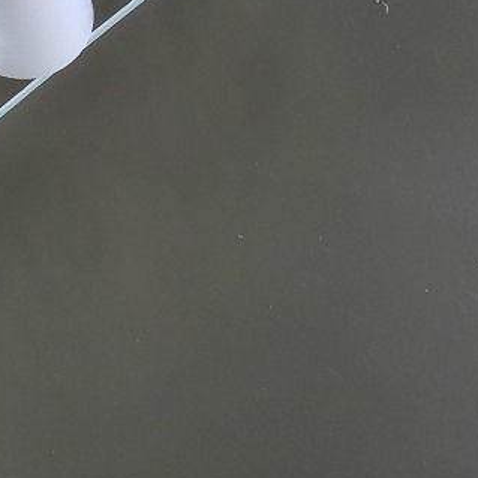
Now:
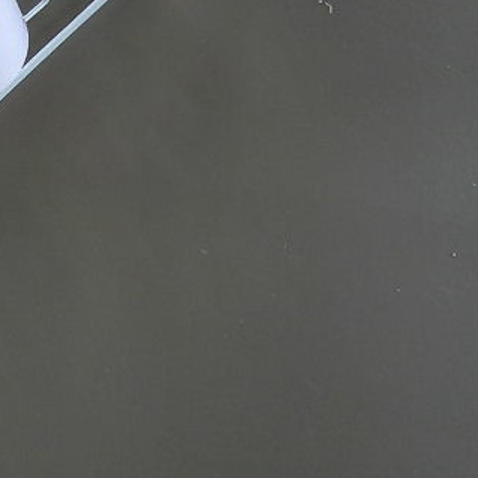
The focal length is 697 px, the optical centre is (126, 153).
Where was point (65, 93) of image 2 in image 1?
[118, 71]
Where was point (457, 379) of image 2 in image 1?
[475, 381]
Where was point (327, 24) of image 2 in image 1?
[382, 24]
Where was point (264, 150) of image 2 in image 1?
[308, 143]
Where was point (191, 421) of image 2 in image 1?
[213, 397]
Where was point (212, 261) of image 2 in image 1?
[247, 246]
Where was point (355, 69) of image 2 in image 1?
[406, 71]
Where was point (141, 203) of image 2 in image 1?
[184, 184]
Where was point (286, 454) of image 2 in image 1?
[302, 436]
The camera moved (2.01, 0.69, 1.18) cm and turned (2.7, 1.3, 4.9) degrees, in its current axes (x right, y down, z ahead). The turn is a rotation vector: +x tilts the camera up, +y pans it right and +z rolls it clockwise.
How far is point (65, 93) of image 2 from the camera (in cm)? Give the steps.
In image 1: (118, 71)
Lens distortion: small
With the camera's turn undone = (118, 71) rotated by (-2.7, -1.3, -4.9) degrees = (97, 106)
Disparity in x = 97 - 65 = 32 px
Pixels from centre = 97 - 126 = -29 px
Depth = (focal length * move right - pixels from centre * move ahead) / disparity = (697 * 2.01 - (-29) * 1.18) / 32 = (1400.97 - (-34.22)) / 32 = 1435.19 / 32 = 44.8 cm
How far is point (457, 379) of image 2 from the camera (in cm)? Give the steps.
In image 1: (475, 381)
Lens distortion: small
With the camera's turn undone = (475, 381) rotated by (-2.7, -1.3, -4.9) degrees = (480, 385)
Disparity in x = 480 - 457 = 23 px
Pixels from centre = 480 - 126 = 354 px
Depth = (focal length * move right - pixels from centre * move ahead) / disparity = (697 * 2.01 - 354 * 1.18) / 23 = (1400.97 - 417.72) / 23 = 983.25 / 23 = 42.8 cm
